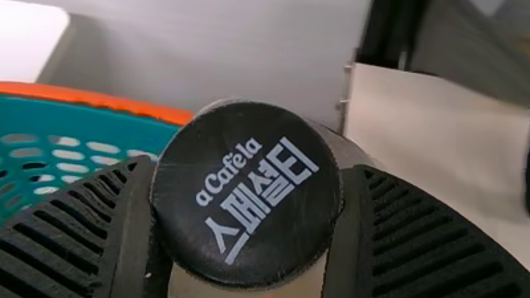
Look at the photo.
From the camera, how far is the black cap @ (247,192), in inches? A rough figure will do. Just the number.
4
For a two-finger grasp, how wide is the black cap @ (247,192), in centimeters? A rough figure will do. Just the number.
4
